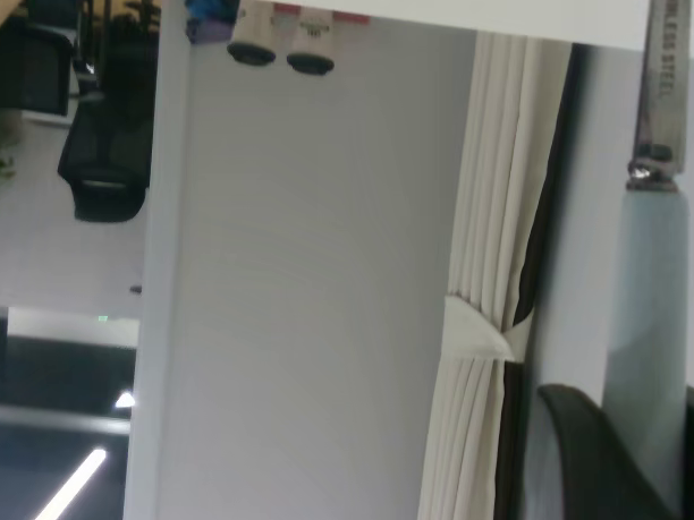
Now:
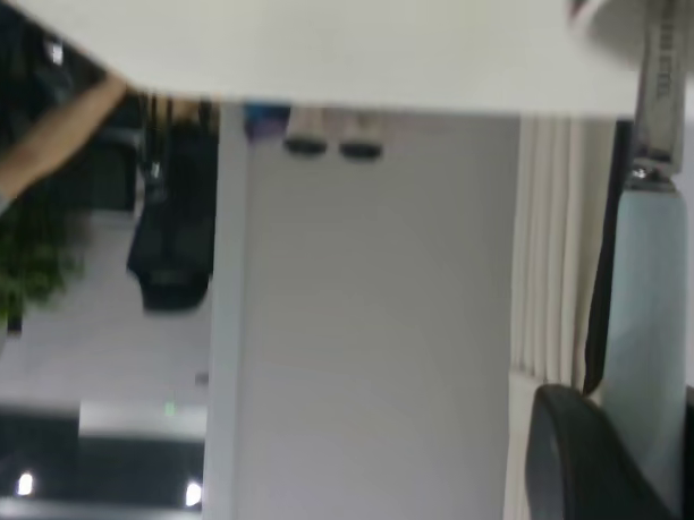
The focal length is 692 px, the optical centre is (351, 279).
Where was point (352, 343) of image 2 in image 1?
[291, 263]
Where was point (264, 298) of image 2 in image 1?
[203, 212]
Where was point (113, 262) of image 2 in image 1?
[45, 163]
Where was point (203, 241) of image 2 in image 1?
[141, 149]
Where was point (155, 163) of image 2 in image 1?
[90, 63]
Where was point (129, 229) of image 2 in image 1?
[64, 128]
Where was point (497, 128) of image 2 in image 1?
[451, 50]
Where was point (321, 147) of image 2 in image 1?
[268, 57]
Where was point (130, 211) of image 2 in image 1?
[63, 112]
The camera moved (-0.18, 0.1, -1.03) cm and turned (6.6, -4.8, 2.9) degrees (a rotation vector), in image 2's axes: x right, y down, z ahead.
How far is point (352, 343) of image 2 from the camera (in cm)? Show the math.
In image 1: (291, 263)
Lens distortion: small
Corrected for the turn = (291, 263) rotated by (-6.6, 4.8, -2.9) degrees = (350, 344)
Disparity in x = 350 - 352 = -2 px, too small to triangulate
Depth ≈ 139.7 cm
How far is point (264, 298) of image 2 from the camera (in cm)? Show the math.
In image 1: (203, 212)
Lens distortion: small
Corrected for the turn = (203, 212) rotated by (-6.6, 4.8, -2.9) degrees = (262, 298)
Disparity in x = 262 - 264 = -2 px, too small to triangulate
Depth ≈ 140.2 cm
